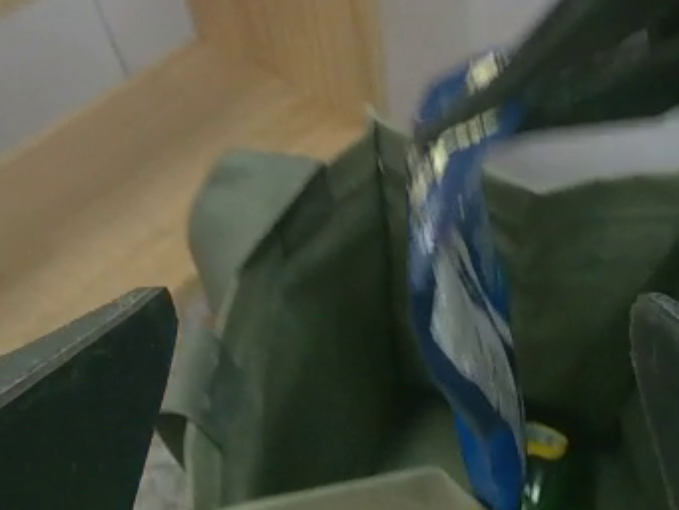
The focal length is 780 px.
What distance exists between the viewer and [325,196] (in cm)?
40.5

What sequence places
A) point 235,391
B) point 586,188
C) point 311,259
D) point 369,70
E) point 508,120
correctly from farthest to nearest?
point 369,70, point 311,259, point 586,188, point 235,391, point 508,120

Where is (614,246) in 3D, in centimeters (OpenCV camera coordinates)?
(14.5, -0.5, 40.3)

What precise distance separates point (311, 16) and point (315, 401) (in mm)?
248

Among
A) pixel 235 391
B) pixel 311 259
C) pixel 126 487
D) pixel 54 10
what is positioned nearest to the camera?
pixel 126 487

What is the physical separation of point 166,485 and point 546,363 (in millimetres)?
317

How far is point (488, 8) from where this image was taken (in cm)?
67.9

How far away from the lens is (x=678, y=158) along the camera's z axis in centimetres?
73.8

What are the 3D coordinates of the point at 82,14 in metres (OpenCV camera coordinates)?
(-0.267, -0.251, 0.826)

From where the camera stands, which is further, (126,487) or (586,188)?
(586,188)

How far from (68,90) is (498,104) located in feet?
2.399

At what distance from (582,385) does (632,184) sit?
0.593 ft

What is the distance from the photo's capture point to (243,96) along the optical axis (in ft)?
1.899

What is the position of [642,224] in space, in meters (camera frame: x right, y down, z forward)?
(0.157, -0.016, 0.394)

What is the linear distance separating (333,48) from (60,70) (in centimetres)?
41.6

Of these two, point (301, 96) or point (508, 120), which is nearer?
point (508, 120)

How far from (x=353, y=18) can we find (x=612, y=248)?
21.3 centimetres

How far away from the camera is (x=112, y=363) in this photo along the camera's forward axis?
125 millimetres

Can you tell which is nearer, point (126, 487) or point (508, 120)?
point (126, 487)

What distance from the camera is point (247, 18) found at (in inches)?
22.63

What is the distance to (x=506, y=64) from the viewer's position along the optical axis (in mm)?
197

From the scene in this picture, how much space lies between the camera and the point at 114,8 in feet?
2.765

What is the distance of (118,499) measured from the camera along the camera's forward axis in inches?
5.11
